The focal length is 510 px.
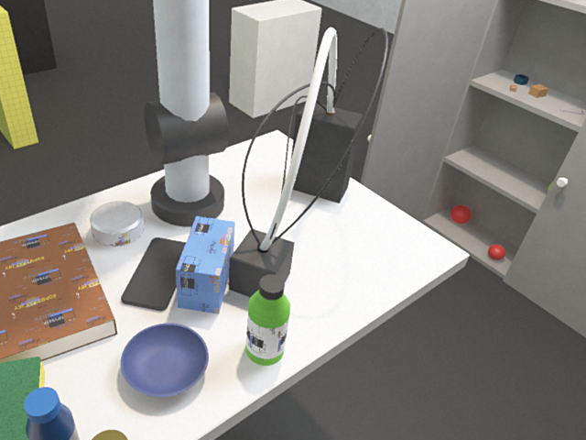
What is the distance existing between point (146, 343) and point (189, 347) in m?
0.055

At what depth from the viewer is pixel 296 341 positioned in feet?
2.291

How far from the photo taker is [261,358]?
65.3cm

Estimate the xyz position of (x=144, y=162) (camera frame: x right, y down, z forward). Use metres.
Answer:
(-0.672, -0.259, 2.243)

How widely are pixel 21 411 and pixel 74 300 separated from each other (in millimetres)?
165

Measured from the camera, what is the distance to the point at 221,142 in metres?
0.802

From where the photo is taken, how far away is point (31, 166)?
2.133m

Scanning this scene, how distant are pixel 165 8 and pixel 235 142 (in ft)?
5.906

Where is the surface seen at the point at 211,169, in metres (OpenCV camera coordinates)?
(-0.164, -0.102, 1.004)

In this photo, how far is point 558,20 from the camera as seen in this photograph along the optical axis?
5.364 feet

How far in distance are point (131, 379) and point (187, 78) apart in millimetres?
416

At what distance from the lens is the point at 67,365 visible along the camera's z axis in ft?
2.052

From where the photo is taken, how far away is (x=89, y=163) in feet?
7.197

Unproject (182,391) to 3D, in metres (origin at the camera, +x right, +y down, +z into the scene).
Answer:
(-0.130, 0.202, 0.591)

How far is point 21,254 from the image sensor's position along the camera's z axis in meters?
0.722

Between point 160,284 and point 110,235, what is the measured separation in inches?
4.91

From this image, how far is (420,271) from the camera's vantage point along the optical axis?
83.5 cm

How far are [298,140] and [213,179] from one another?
1.007 feet
